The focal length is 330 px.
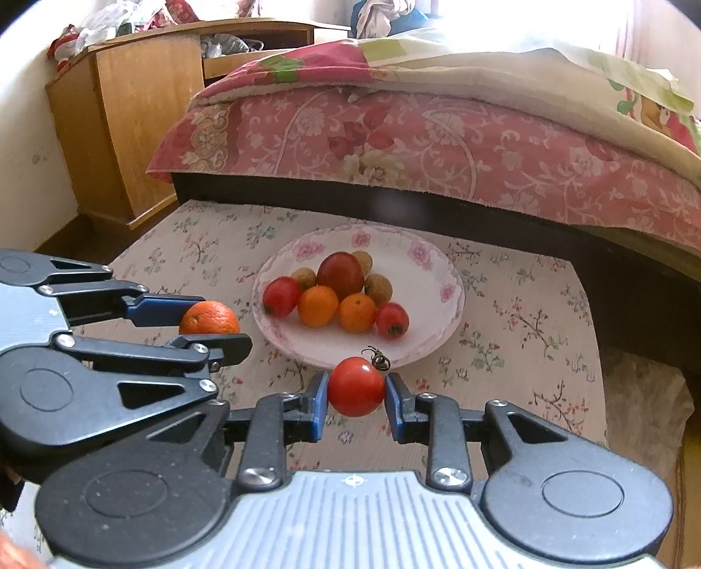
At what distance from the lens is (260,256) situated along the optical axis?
363 millimetres

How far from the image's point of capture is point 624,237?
27.8 centimetres

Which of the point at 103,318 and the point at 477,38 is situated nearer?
the point at 103,318

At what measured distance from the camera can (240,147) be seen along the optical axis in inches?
15.94

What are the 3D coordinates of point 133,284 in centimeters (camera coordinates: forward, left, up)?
(14.9, 12.0, 1.1)

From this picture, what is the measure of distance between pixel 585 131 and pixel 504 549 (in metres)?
0.393

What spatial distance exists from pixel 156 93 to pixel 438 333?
0.912 metres

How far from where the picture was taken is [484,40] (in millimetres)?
275

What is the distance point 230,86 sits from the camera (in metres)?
0.360

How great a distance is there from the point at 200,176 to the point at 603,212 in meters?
0.552

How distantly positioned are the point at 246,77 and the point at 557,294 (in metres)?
0.464

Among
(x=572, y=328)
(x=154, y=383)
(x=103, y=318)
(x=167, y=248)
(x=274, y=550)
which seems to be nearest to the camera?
(x=274, y=550)

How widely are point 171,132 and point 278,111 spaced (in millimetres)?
199

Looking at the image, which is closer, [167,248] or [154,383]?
[154,383]

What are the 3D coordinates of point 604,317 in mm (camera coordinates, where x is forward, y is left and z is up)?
(343, -337, -17)

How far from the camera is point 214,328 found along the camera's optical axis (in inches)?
6.48

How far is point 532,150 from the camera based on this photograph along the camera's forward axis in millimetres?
282

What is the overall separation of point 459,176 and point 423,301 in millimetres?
151

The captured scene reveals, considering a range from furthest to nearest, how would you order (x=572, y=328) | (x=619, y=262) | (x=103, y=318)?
(x=619, y=262), (x=572, y=328), (x=103, y=318)

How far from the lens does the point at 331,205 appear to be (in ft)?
1.328

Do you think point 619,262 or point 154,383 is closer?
point 154,383

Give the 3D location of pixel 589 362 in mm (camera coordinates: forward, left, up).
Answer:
(238, -215, -53)

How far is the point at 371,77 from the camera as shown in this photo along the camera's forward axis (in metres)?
0.290
